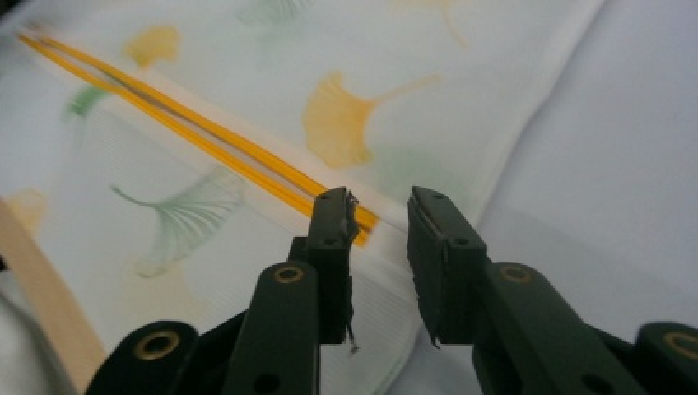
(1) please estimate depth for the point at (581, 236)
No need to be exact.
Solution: The depth of the point at (581, 236) is 11 centimeters.
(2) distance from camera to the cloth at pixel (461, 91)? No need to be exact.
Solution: The camera is separated from the cloth at pixel (461, 91) by 15 centimeters.
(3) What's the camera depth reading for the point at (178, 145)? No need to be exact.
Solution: The image puts the point at (178, 145) at a depth of 18 centimeters.
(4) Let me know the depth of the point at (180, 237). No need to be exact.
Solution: The z-distance from the camera to the point at (180, 237) is 16 centimeters.
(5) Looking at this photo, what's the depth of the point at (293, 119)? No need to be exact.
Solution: Measured from the camera, the point at (293, 119) is 17 centimeters away.
